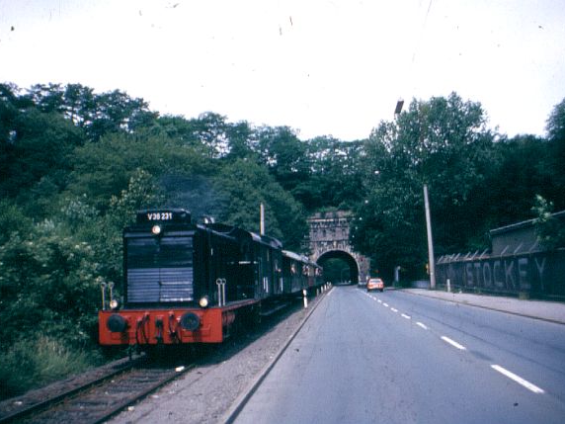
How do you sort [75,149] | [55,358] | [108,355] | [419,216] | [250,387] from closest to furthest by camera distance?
[250,387] → [55,358] → [108,355] → [75,149] → [419,216]

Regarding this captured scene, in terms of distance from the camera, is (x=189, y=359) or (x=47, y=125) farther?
(x=47, y=125)

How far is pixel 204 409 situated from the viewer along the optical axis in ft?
25.1

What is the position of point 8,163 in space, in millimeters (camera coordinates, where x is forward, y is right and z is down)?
(43616, -22090, -3900)

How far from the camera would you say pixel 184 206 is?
3959 cm

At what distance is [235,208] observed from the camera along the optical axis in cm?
4998

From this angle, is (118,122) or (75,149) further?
(118,122)

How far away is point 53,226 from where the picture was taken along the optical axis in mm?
17116

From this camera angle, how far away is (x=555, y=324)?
1689cm

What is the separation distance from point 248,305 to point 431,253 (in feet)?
106

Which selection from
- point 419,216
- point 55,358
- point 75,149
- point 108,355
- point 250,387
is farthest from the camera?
point 419,216

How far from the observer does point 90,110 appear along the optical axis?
62837mm

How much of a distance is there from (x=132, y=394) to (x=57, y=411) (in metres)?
1.27

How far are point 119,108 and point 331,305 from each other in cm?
4227

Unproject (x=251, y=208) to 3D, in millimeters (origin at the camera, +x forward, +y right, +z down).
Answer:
(50946, -2904, -367)

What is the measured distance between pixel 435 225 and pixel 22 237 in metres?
52.5

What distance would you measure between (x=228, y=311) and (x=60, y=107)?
182 feet

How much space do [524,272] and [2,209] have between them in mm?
27101

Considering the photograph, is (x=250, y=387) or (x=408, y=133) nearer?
(x=250, y=387)

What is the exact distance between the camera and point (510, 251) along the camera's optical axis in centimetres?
3728

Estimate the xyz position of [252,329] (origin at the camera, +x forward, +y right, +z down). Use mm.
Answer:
(19105, -1055, 4106)

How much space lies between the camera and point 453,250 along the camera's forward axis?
198 ft

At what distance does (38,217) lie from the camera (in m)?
23.7
